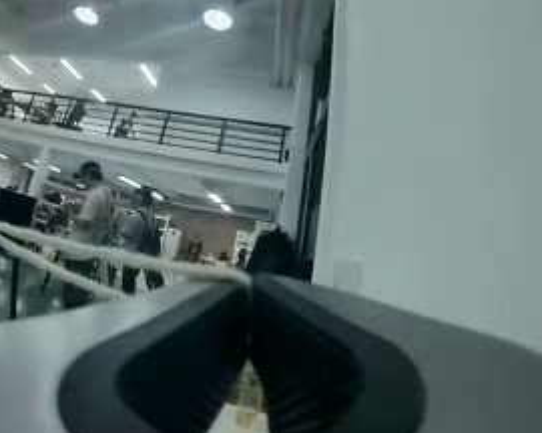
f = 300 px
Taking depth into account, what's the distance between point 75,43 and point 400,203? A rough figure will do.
914 centimetres

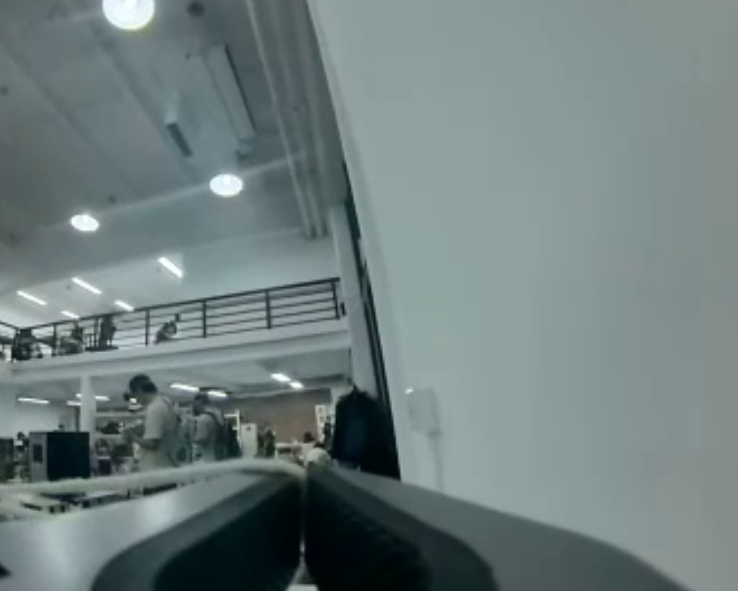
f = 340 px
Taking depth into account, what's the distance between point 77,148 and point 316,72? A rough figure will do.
479 centimetres

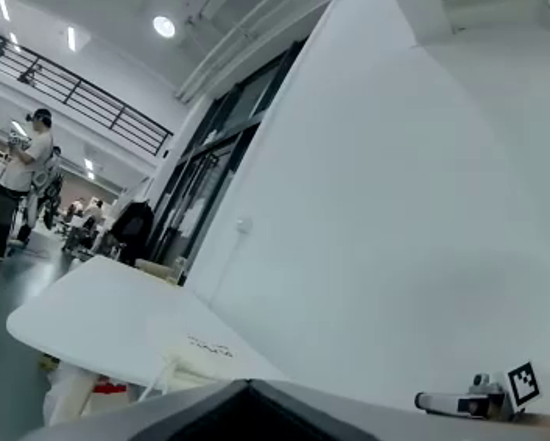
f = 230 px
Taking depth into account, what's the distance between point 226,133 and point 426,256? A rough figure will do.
330 centimetres

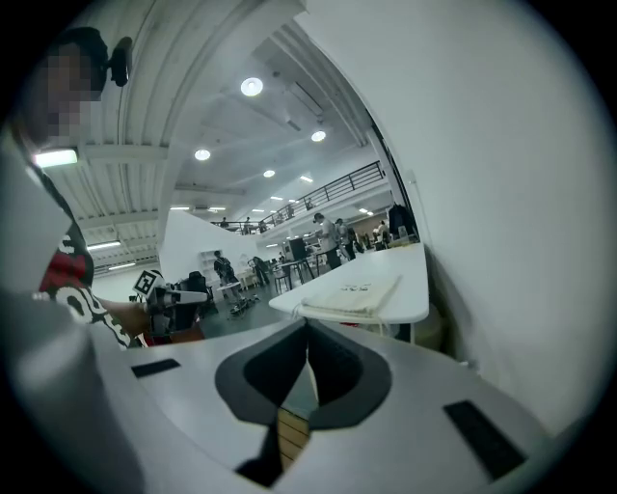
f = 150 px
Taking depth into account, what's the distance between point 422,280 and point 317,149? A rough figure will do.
807 centimetres

